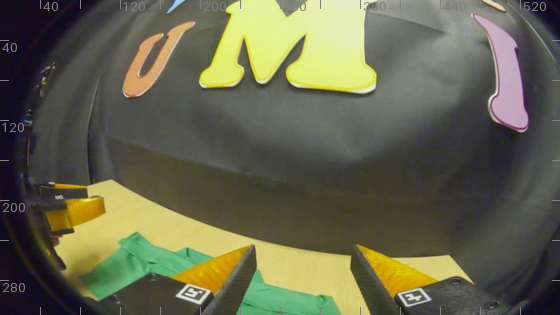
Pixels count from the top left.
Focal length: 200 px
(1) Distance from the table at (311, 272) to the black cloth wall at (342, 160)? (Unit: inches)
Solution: 10 in.
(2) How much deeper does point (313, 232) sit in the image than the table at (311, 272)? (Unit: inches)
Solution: 2 in.
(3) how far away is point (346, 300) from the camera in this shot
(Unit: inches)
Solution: 9 in.
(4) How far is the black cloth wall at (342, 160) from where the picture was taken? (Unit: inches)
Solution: 11 in.
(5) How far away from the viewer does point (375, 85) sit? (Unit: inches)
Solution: 10 in.
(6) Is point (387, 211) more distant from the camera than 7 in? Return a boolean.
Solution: True
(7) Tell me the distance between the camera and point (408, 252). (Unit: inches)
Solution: 12 in.
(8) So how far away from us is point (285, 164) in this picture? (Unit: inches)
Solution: 12 in.
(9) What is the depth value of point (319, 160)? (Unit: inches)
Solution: 12 in.
